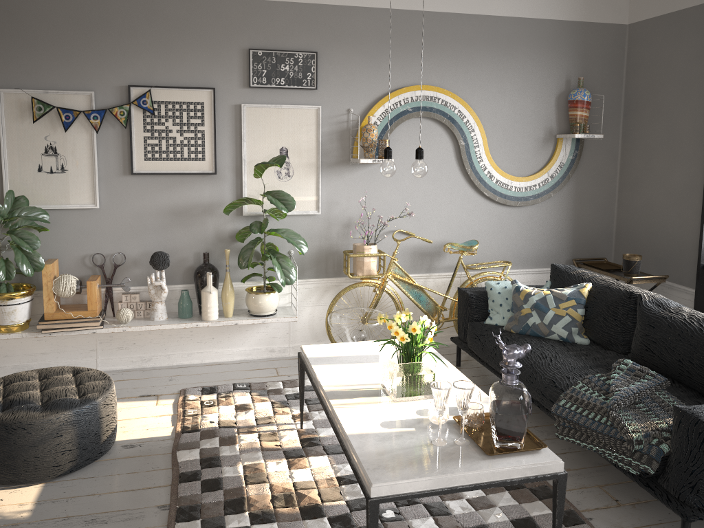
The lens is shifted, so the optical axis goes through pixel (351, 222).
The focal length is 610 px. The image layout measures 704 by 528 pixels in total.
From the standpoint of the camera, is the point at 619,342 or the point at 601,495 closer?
the point at 601,495

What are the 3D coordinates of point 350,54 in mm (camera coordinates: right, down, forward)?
(-8, -1243, 4508)

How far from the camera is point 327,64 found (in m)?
4.47

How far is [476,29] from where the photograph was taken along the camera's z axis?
15.5 ft

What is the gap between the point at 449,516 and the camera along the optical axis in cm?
264

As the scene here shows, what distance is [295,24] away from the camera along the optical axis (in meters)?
4.38

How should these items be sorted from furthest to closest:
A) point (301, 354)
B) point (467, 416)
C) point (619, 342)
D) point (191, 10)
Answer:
point (191, 10) > point (619, 342) > point (301, 354) > point (467, 416)

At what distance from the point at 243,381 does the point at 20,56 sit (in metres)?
2.61

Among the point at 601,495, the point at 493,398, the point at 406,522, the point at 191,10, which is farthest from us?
the point at 191,10

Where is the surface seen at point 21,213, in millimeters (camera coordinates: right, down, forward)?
(-2067, -56, 3806)

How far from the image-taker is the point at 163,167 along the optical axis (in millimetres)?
4261

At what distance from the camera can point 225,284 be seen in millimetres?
4258

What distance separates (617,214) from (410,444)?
12.2 ft

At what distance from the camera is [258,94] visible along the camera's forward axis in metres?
4.38

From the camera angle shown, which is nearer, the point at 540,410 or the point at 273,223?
the point at 540,410

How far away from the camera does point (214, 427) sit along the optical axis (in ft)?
11.2

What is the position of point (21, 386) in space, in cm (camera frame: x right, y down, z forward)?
(-171, 85, 315)

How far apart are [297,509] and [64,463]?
3.81 ft

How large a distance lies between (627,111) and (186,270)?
3.77m

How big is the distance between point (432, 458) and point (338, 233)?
2.63 m

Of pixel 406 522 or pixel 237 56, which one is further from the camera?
pixel 237 56

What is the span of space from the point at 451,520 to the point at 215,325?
217 centimetres

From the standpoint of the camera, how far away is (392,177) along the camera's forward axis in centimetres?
470
